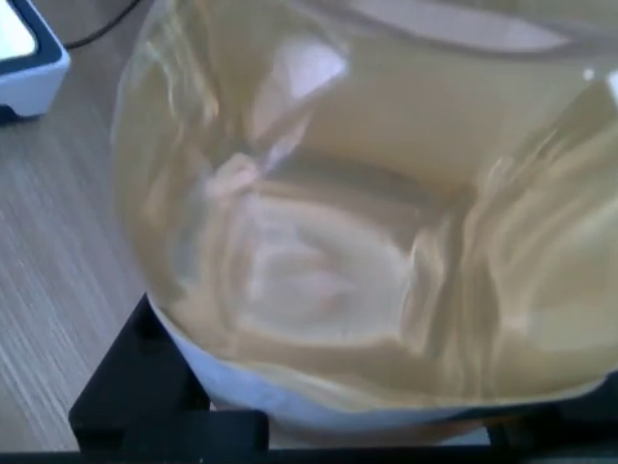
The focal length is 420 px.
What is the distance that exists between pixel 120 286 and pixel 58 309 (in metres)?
0.05

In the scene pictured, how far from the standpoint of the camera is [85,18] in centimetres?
40.9

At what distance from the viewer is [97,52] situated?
0.40 meters

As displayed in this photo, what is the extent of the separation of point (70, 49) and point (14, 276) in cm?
22.1

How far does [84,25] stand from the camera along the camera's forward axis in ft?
1.33

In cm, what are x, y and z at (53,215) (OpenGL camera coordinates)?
(-19.4, 1.2, -31.4)

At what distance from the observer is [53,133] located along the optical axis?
0.34 meters

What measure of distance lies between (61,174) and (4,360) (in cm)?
14.6

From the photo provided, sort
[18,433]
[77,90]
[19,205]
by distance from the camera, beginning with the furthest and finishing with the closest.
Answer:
[77,90]
[19,205]
[18,433]

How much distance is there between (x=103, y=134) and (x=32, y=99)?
7.8cm

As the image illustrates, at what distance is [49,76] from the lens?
0.937 feet

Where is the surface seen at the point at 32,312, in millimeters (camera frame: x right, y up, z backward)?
(-188, -55, -281)

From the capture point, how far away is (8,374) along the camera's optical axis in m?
0.26

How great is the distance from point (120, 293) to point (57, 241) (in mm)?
61

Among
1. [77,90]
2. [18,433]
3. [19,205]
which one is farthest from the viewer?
[77,90]

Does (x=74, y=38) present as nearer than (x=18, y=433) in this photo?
No

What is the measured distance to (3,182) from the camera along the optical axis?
0.29 m

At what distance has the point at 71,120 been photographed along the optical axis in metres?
0.35

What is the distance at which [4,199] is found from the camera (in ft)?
0.96

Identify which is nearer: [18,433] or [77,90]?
[18,433]

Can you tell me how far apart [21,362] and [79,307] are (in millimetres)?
52

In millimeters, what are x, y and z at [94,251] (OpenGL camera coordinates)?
(-170, -16, -329)

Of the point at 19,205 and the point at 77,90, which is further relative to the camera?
the point at 77,90
